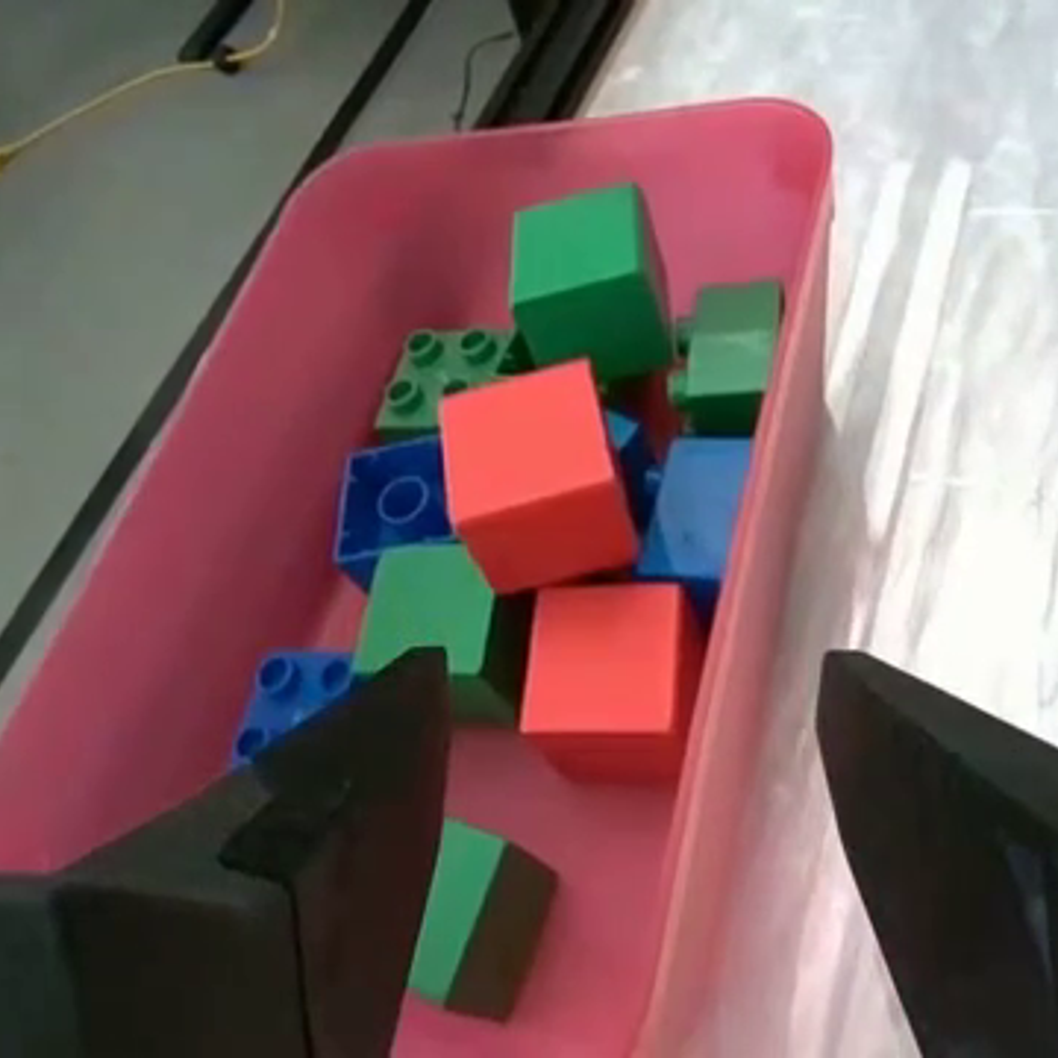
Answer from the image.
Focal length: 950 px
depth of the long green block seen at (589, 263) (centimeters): 20
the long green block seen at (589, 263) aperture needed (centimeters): 3
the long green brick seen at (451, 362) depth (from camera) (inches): 10
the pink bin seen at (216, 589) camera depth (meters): 0.21
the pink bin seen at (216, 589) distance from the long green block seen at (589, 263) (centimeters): 11
